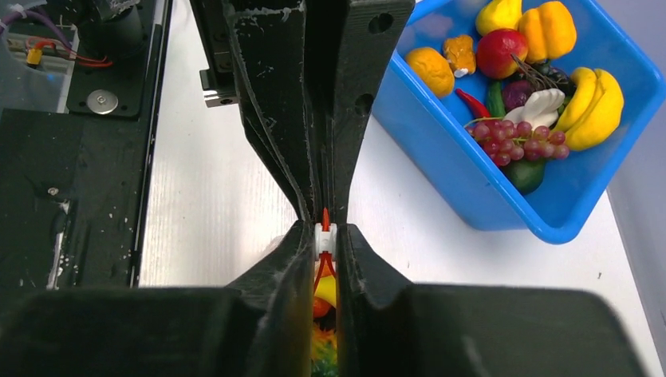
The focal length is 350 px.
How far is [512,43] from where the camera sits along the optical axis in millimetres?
512

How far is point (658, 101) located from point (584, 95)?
0.389 feet

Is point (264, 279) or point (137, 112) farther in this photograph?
point (137, 112)

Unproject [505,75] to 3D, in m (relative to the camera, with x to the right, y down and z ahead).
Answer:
(0.269, -0.176, 0.534)

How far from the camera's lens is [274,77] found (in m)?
0.110

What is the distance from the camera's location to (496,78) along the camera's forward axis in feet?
1.805

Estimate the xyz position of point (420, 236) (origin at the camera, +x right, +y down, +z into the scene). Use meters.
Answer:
(0.114, 0.063, 0.447)

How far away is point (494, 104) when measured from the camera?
53.1cm

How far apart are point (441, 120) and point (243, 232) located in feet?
0.805

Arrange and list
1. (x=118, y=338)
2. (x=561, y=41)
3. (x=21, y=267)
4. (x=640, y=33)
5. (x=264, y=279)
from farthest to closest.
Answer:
(x=640, y=33)
(x=561, y=41)
(x=21, y=267)
(x=264, y=279)
(x=118, y=338)

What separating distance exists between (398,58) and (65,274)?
391mm

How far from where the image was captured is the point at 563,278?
497 mm

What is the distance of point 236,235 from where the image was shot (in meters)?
0.379

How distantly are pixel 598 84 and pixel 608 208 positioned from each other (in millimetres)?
227

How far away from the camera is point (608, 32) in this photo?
0.513 metres

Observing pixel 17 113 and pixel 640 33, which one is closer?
pixel 17 113

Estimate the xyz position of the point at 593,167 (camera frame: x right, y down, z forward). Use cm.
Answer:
(32.5, -2.6, 42.6)

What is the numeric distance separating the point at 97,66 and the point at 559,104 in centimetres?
58.2

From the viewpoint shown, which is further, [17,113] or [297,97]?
[17,113]

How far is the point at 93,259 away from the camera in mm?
331

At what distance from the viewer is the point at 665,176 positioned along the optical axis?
21.25 inches

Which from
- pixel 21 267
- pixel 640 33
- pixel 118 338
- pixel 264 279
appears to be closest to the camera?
pixel 118 338

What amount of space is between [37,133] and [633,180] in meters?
0.848
